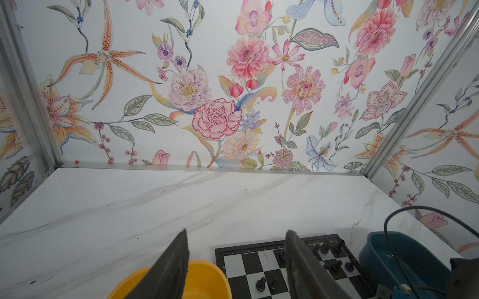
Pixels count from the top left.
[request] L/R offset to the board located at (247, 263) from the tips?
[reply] 0.9in to the right
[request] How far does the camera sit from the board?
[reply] ~12.8in
